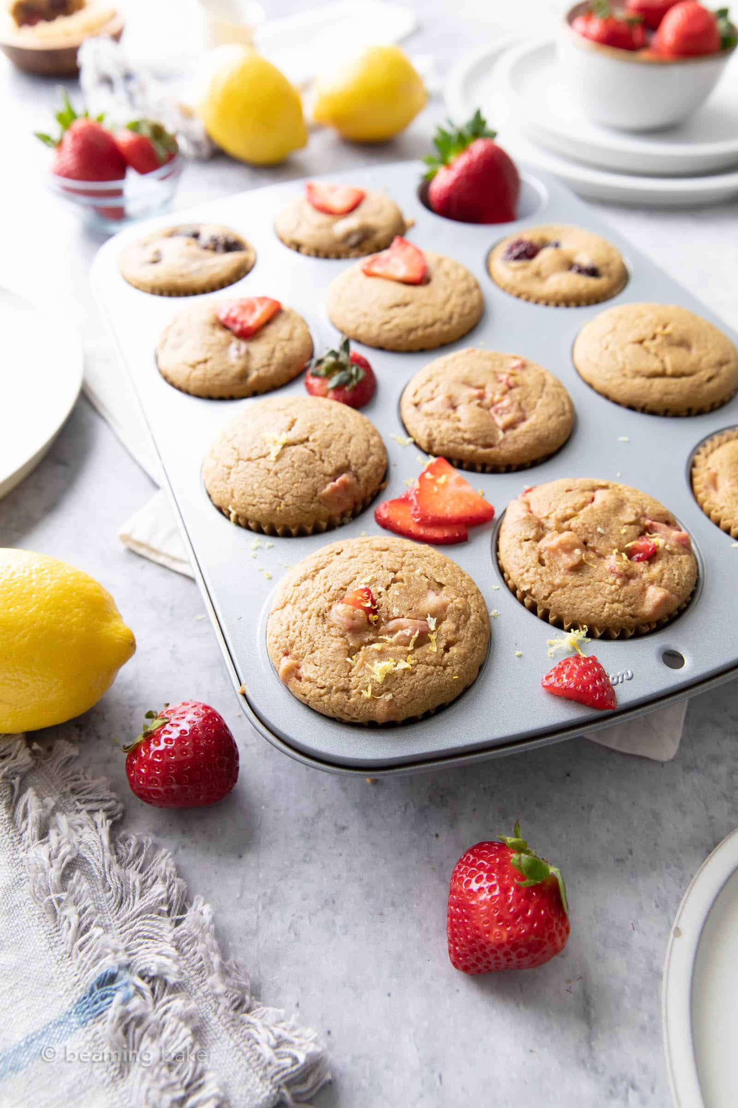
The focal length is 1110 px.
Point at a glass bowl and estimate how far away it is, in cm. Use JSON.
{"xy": [121, 195], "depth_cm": 59.1}
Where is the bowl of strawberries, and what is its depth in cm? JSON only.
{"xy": [112, 167], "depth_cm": 58.3}
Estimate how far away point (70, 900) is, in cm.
36.5
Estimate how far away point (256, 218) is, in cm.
55.5
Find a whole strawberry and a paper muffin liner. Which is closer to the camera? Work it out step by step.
Whole strawberry: pixel (505, 907), depth: about 34.6 cm
Paper muffin liner: pixel (591, 629), depth: about 40.1 cm
Comparison: 34.6 < 40.1
Answer: whole strawberry
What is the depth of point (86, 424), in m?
0.527
